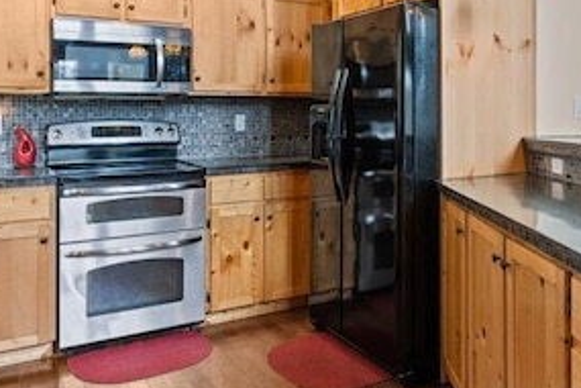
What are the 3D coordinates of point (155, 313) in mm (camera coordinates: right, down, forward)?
(-725, 641, 3599)

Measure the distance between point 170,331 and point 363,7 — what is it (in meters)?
2.18

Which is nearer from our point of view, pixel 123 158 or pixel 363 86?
pixel 363 86

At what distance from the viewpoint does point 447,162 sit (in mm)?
2865

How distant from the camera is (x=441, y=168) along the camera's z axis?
9.39 feet

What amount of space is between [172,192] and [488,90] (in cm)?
183

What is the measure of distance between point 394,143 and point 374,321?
908mm

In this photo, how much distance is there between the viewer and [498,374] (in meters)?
2.13

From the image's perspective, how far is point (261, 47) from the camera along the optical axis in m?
4.05

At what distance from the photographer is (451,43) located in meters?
2.81

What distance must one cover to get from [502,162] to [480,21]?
28.6 inches

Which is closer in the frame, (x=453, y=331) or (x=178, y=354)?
(x=453, y=331)

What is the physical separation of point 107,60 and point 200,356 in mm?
1744

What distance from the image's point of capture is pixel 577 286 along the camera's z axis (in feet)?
5.00

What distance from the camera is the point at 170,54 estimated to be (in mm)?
3755

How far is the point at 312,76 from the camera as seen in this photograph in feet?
11.5

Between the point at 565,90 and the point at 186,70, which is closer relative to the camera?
the point at 565,90

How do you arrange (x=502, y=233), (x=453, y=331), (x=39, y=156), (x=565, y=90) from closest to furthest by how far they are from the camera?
1. (x=502, y=233)
2. (x=453, y=331)
3. (x=565, y=90)
4. (x=39, y=156)

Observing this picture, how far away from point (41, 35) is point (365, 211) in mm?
2060

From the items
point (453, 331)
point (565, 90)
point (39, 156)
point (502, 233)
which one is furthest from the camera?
point (39, 156)

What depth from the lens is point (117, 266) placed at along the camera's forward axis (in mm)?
3472

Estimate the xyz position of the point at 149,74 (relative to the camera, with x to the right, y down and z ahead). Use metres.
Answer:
(-0.83, -0.73, 3.72)

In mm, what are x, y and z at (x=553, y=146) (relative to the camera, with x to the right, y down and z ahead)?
(1258, -229, 2760)
